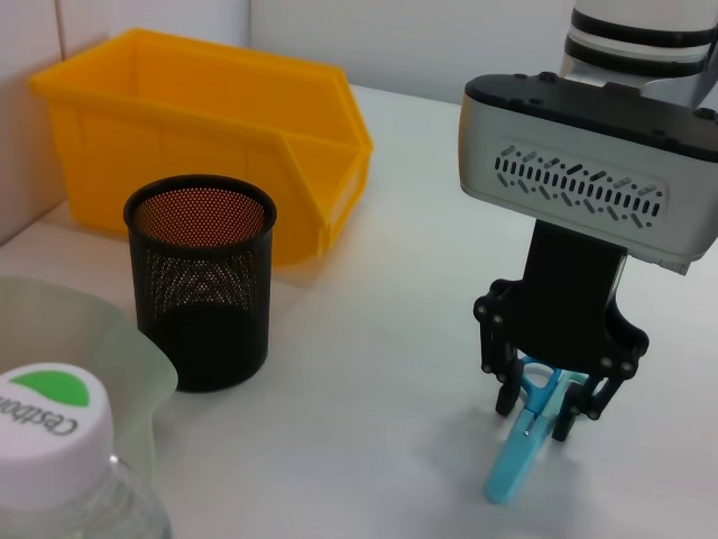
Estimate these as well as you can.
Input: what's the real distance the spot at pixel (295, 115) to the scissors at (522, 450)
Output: 0.328 metres
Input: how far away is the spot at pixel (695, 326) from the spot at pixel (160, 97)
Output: 0.467 metres
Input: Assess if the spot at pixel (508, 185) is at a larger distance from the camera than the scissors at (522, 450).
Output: no
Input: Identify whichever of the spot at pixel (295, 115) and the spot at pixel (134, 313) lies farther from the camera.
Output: the spot at pixel (295, 115)
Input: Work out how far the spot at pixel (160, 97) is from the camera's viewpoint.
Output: 0.591 metres
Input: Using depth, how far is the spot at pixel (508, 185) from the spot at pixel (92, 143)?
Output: 0.325 metres
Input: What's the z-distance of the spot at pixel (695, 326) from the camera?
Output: 0.512 metres
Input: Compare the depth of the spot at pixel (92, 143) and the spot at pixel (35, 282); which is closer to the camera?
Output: the spot at pixel (35, 282)
